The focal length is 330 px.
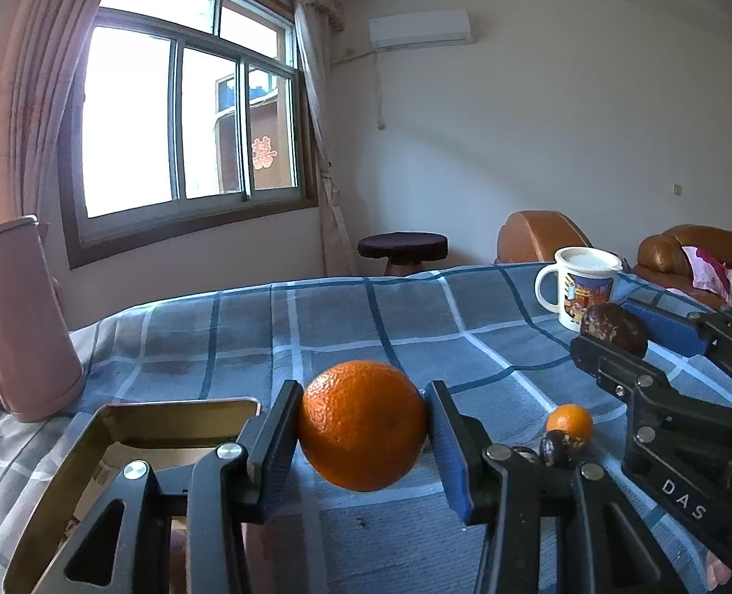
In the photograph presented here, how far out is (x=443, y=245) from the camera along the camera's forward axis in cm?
210.7

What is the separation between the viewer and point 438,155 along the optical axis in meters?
2.32

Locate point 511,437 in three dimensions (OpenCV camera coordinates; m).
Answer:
(0.113, 0.108, 0.221)

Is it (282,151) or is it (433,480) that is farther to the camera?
(282,151)

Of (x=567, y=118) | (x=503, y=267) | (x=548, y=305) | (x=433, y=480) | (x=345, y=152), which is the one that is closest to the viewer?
(x=433, y=480)

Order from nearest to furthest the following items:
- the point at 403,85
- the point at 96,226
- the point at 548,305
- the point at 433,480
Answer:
the point at 433,480 → the point at 548,305 → the point at 96,226 → the point at 403,85

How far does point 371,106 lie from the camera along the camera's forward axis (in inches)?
92.26

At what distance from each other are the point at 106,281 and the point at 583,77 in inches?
124.98

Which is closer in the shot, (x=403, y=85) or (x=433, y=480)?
(x=433, y=480)

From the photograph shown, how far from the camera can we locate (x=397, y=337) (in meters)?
0.39

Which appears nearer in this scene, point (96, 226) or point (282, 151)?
point (96, 226)

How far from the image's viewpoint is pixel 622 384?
9.9 centimetres

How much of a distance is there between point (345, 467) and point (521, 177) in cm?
256.0

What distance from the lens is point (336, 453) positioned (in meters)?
0.09

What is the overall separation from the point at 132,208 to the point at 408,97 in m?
2.12

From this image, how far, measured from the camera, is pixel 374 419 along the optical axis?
9.5cm

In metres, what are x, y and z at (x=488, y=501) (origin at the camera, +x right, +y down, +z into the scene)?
(0.029, 0.048, 0.063)

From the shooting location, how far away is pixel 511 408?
10.02 inches

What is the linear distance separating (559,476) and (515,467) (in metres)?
0.01

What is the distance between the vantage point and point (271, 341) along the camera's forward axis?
37.5cm

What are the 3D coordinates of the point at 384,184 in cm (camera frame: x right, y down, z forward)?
(15.4, -90.2, 253.9)

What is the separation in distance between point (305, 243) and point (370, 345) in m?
2.04

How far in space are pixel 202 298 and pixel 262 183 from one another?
5.898 feet
